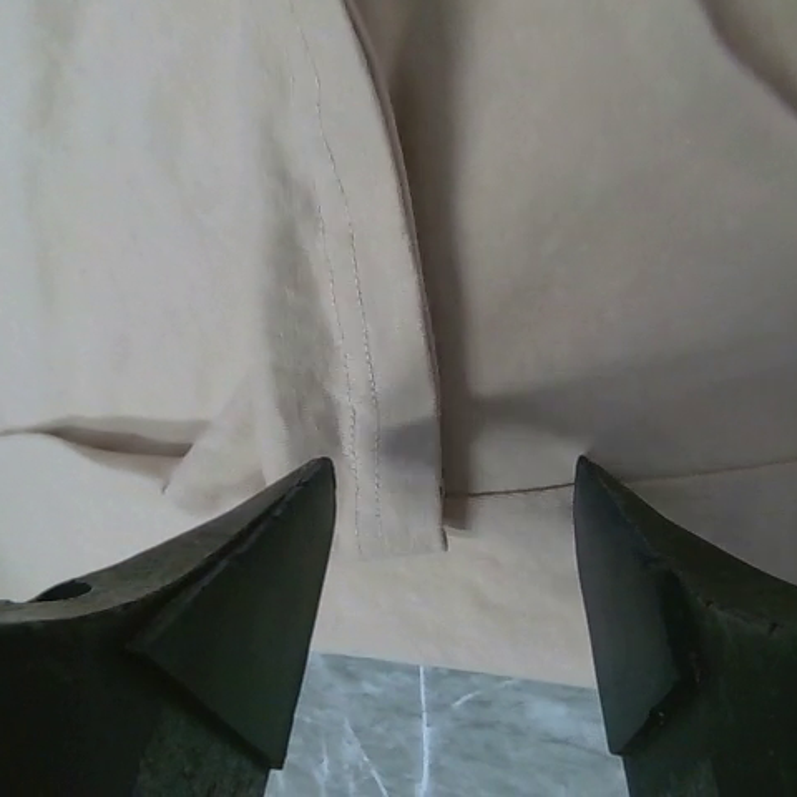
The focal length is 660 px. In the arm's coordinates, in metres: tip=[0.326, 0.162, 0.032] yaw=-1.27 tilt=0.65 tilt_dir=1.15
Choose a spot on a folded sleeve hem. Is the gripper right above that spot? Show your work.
Folded sleeve hem: pixel (387, 498)
Spot straight below the gripper: (490, 441)
Error right in the picture ≈ -0.026 m
Error up in the picture ≈ -0.020 m
Picture right, in the arm's axes = (cos(yaw), sin(yaw)) = (cos(-1.27), sin(-1.27)) = (0.296, -0.955)
Picture up, in the arm's axes = (-sin(yaw), cos(yaw)) = (0.955, 0.296)
Move = error right * picture right + error up * picture up = -0.026 * (0.296, -0.955) + (-0.020) * (0.955, 0.296) = (-0.027, 0.019) m
Goal = tip + move = (0.326, 0.162) + (-0.027, 0.019) = (0.299, 0.181) m
Distance to move = sqrt((-0.027)^2 + 0.019^2) = 0.033 m
Lined up (within 0.02 m)? 0.033 >= 0.02, so no
